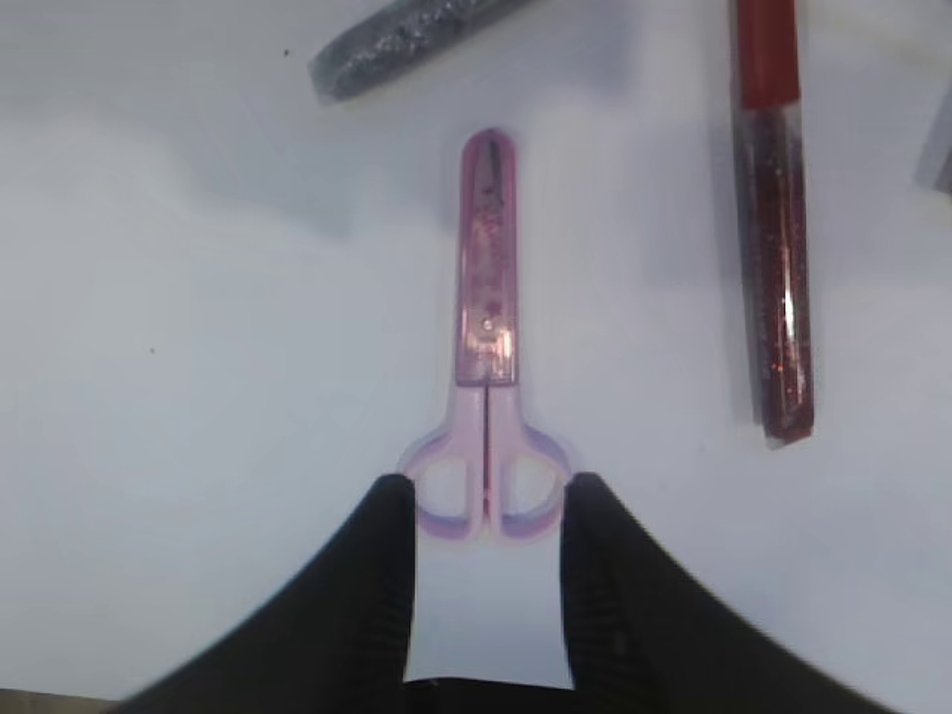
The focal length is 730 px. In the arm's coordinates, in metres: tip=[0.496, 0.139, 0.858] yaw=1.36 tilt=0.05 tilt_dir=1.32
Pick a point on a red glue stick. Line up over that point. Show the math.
Red glue stick: pixel (777, 223)
Going straight down, the gripper lands at: (469, 326)
Offset right in the picture ≈ 0.080 m
Offset up in the picture ≈ 0.031 m
Picture right, in the arm's axes = (cos(yaw), sin(yaw)) = (cos(1.36), sin(1.36)) = (0.209, 0.978)
Picture up, in the arm's axes = (-sin(yaw), cos(yaw)) = (-0.978, 0.209)
Move = offset right * picture right + offset up * picture up = 0.080 * (0.209, 0.978) + 0.031 * (-0.978, 0.209) = (-0.014, 0.085) m
New position = tip + move = (0.496, 0.139) + (-0.014, 0.085) = (0.482, 0.224) m
Distance to move = sqrt((-0.014)^2 + 0.085^2) = 0.086 m
Lined up before the move (within 0.02 m)? 0.086 >= 0.02, so no
